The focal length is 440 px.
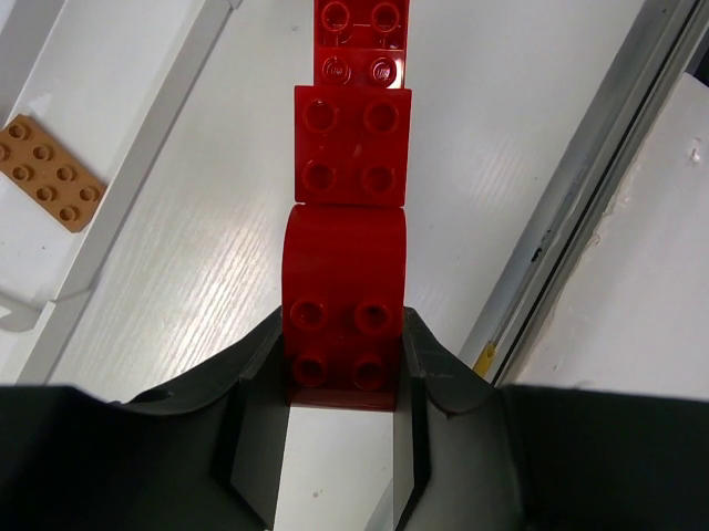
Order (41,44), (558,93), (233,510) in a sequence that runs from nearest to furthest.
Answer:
1. (233,510)
2. (41,44)
3. (558,93)

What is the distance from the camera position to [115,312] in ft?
0.891

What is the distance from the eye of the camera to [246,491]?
0.081 metres

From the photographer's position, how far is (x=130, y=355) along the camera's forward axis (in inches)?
10.87

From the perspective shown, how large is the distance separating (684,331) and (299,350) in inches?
13.09

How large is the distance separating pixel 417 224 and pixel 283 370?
7.53 inches

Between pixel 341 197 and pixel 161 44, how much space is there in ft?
0.674

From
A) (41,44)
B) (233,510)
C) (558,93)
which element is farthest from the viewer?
(558,93)

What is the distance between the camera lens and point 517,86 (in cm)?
28.8

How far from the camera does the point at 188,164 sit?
0.266m

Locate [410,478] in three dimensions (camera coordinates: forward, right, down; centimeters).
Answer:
(8.1, 1.0, 3.9)

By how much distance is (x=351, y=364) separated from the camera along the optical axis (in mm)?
118

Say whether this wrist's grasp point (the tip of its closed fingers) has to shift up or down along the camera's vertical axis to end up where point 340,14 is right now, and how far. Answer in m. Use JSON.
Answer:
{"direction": "up", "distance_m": 0.101}

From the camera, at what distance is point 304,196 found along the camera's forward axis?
4.74 inches

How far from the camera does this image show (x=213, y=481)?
0.214 ft

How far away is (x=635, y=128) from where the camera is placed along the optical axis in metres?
0.305

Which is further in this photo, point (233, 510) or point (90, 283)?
point (90, 283)

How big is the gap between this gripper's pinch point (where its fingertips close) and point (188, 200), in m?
0.165

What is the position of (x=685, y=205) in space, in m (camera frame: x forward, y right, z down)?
(0.307, 0.236, -0.046)

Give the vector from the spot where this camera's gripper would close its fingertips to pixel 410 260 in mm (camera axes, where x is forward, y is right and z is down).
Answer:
(144, 44, -23)

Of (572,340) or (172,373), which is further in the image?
(572,340)

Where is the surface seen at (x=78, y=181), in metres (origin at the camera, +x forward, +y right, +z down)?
(0.248, -0.159, -0.050)

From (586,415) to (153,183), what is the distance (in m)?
0.279

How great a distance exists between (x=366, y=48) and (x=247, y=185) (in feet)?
0.484

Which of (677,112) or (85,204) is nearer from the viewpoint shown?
(85,204)

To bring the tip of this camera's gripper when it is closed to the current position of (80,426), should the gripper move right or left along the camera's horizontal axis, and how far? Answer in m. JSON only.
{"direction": "left", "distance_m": 0.018}
